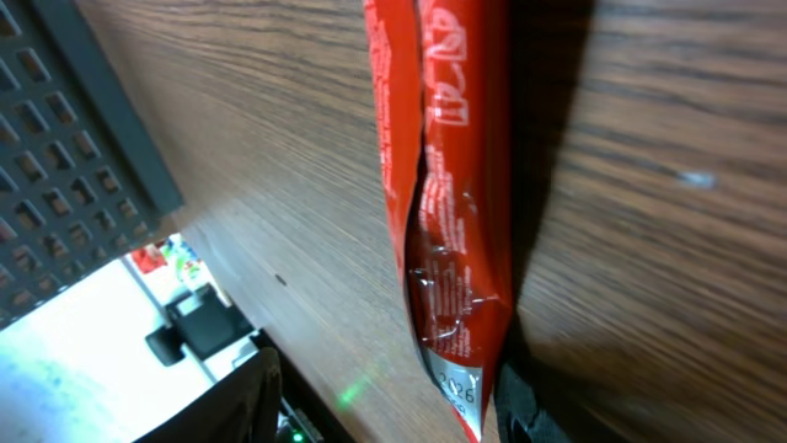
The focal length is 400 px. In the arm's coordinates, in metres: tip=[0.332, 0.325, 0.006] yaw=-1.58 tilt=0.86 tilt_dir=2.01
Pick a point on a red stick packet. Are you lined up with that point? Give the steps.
Red stick packet: pixel (435, 37)
Spot straight below the gripper: (448, 314)
Error right in the image ≈ -0.001 m
Error up in the image ≈ 0.074 m
Image right, in the arm's axes = (cos(yaw), sin(yaw)) = (cos(-1.58), sin(-1.58)) = (-0.009, -1.000)
Image up, in the arm's axes = (-sin(yaw), cos(yaw)) = (1.000, -0.009)
Move = error right * image right + error up * image up = -0.001 * (-0.009, -1.000) + 0.074 * (1.000, -0.009) = (0.074, 0.000) m
Goal = tip + move = (0.332, 0.325) + (0.074, 0.000) = (0.406, 0.325) m
Length of the move = sqrt(0.074^2 + 0.000^2) = 0.074 m
Lined up (within 0.02 m)? 0.074 >= 0.02, so no
